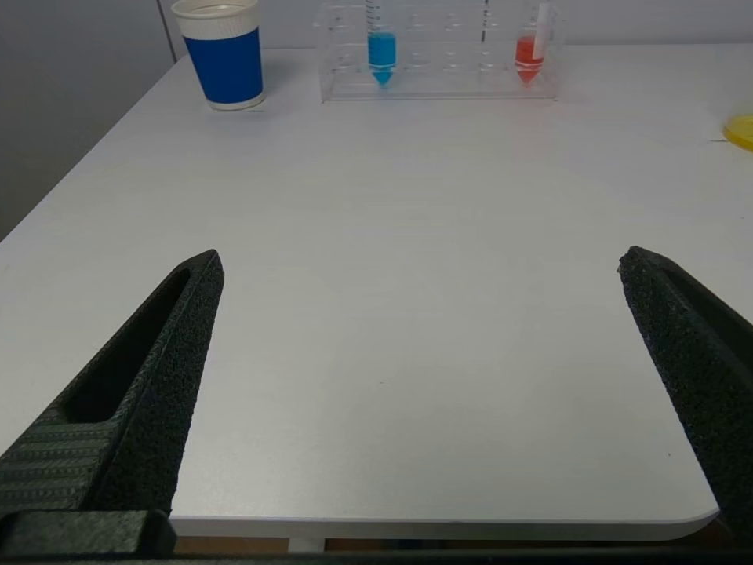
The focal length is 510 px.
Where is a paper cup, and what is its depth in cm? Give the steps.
Pixel: (227, 81)
Endpoints: (191, 56), (259, 51)
Size in the image = sqrt((259 - 191)^2 + (56 - 51)^2) = 68 px
Real size ≈ 6.3 cm
Distance = focal length * real size / size in the image = 510 * 6.3 / 68 = 47.2 cm
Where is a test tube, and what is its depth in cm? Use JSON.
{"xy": [380, 36], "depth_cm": 49.2}
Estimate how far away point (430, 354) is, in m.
0.266
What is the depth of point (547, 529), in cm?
20.3
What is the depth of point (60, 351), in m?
0.275
